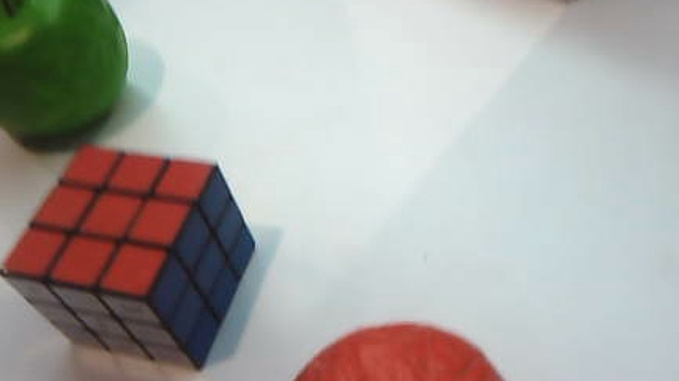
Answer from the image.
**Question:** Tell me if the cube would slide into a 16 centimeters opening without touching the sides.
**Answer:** Yep.

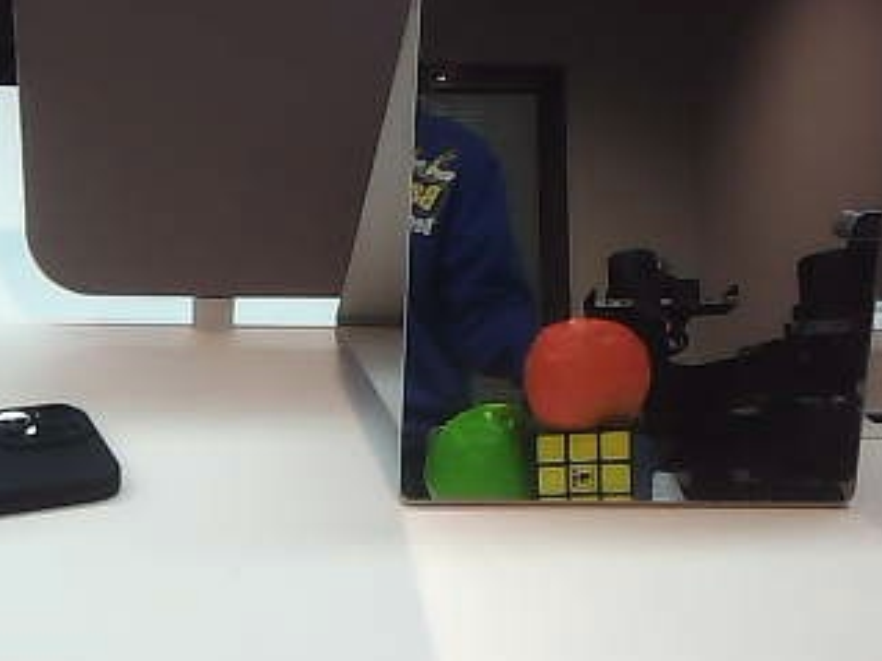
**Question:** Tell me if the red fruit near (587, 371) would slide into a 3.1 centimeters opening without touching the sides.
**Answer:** Nope.

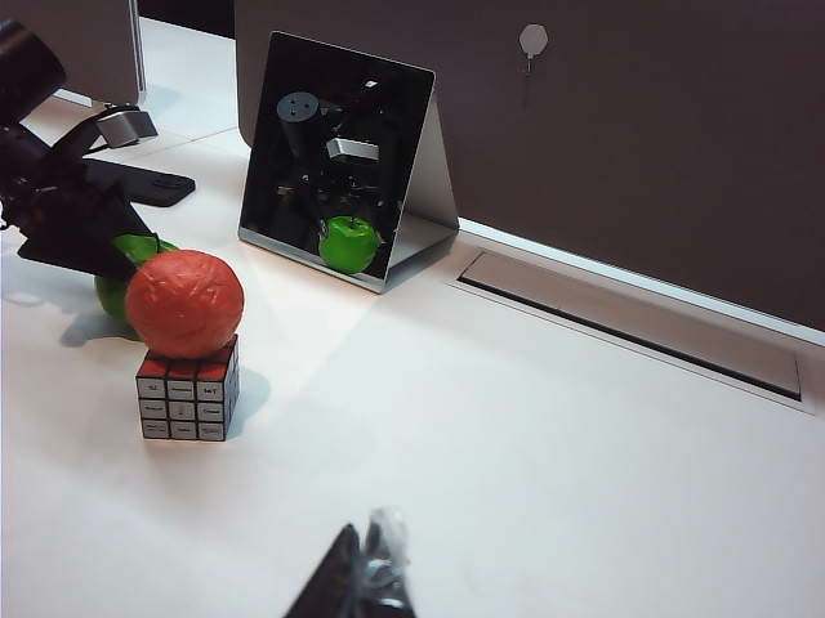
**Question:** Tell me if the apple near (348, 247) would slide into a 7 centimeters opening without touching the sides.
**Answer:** Yep.

